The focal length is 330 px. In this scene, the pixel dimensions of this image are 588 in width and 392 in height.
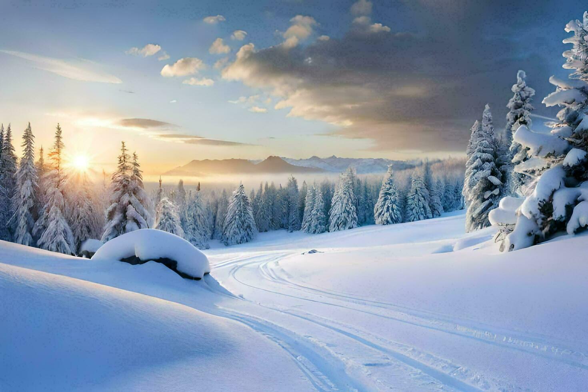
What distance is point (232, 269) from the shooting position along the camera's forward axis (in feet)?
73.1

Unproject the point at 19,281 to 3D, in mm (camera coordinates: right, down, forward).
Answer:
(-3389, 1055, 4094)

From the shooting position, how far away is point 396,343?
6.47 metres

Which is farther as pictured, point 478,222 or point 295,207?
point 295,207

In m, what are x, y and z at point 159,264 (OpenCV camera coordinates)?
(-4.36, 2.21, 10.69)

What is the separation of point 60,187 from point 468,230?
38.0 meters

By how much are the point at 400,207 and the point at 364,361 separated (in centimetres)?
5972

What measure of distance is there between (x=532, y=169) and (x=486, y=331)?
24.6 feet

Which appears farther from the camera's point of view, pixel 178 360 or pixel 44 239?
pixel 44 239

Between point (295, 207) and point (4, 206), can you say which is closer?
point (4, 206)

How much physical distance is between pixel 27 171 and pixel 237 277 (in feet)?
85.8

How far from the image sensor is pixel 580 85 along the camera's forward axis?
1120cm

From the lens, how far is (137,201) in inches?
1009

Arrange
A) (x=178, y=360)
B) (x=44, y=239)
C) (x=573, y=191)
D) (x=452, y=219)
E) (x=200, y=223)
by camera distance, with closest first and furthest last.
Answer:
1. (x=178, y=360)
2. (x=573, y=191)
3. (x=44, y=239)
4. (x=452, y=219)
5. (x=200, y=223)

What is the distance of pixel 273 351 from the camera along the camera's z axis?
5281 millimetres

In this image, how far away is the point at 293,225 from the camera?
77000 mm

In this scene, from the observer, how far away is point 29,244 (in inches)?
1193

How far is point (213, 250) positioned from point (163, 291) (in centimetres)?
3993

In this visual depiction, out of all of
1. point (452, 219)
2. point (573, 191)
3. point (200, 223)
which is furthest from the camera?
point (200, 223)

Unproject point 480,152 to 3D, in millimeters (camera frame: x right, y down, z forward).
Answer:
(16468, -3830, 29234)

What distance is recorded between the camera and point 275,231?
77062 mm

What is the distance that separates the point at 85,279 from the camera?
302 inches

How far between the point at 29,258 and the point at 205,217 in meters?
58.0
